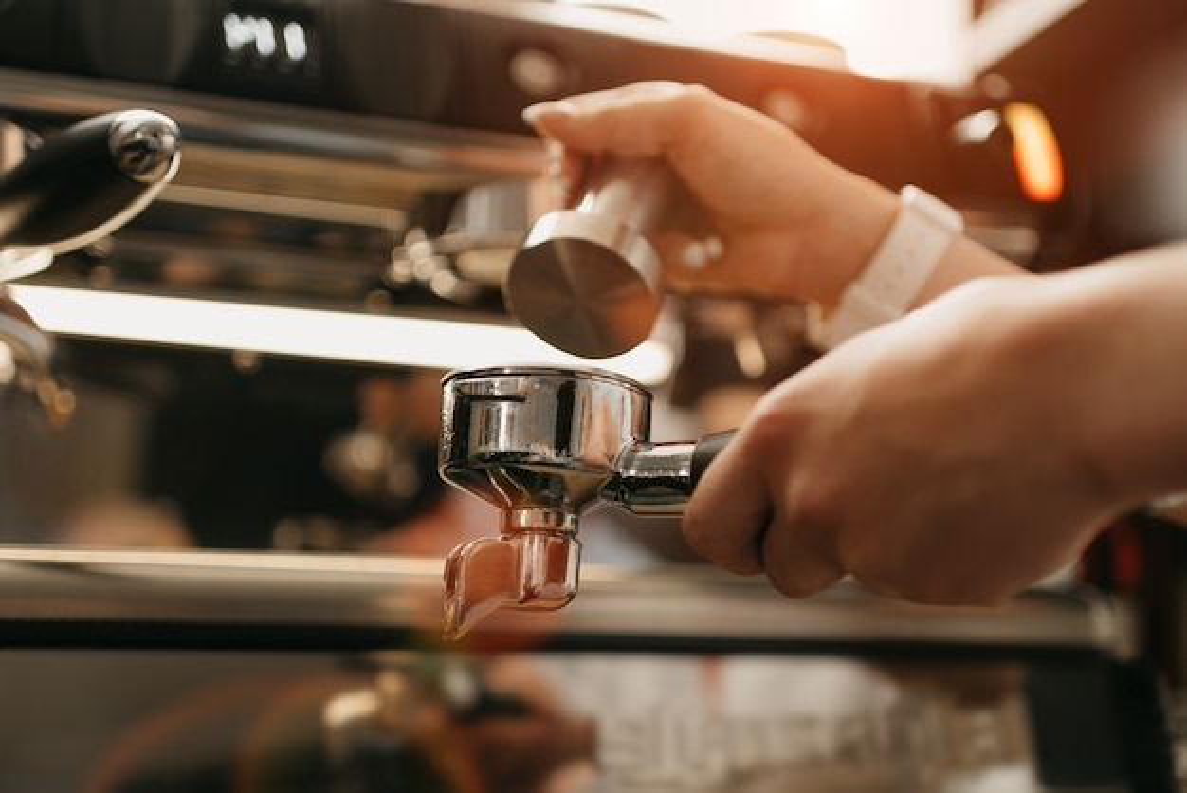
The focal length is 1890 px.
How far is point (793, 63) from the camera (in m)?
0.965
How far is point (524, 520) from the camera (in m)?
0.570
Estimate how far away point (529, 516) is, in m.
0.569
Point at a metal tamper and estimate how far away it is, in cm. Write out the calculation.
Pixel: (594, 262)
Edges: (556, 346), (643, 158)
Apparent size = sqrt((643 - 556)^2 + (346 - 158)^2) = 207 px
Actual size ≈ 7.3 cm
Depth = focal length * actual size / apparent size = 1890 * 7.3 / 207 = 66.7 cm
